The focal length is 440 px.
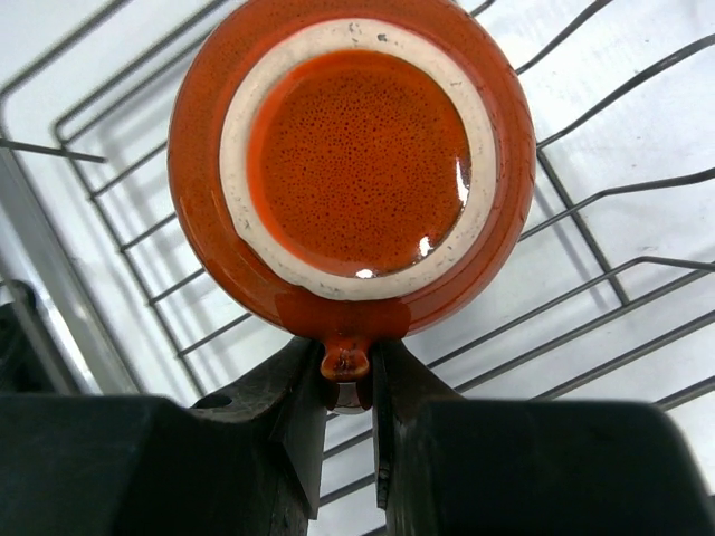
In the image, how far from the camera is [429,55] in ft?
0.26

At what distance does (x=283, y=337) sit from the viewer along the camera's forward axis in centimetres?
22.8

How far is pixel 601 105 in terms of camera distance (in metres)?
0.20

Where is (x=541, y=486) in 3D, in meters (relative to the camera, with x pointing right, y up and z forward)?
(0.012, -0.015, 0.030)

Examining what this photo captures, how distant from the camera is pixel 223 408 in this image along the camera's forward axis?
7.0cm

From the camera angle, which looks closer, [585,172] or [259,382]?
[259,382]

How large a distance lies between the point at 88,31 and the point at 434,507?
294 mm

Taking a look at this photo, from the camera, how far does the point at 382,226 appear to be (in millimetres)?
89

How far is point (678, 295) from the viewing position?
19.7cm

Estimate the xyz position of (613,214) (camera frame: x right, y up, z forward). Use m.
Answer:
(0.113, 0.023, 0.199)

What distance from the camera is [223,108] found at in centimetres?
8.5

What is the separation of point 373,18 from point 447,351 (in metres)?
0.17

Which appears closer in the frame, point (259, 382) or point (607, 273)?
point (259, 382)

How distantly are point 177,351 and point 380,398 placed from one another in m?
0.19

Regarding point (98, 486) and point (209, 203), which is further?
point (209, 203)

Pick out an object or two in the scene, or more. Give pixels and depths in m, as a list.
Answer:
- dark red-orange mug [350,156]: 0.087 m
- dish rack [626,290]: 0.200 m

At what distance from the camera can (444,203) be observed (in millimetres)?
89

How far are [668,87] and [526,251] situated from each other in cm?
9.3
